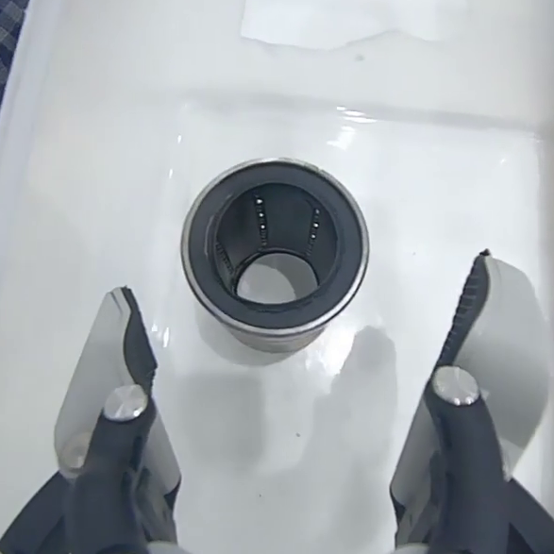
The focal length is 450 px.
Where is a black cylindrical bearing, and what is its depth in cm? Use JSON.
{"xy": [275, 209], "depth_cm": 13.8}
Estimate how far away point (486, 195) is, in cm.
20.2
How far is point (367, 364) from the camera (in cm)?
18.7
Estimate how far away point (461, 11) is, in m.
0.15
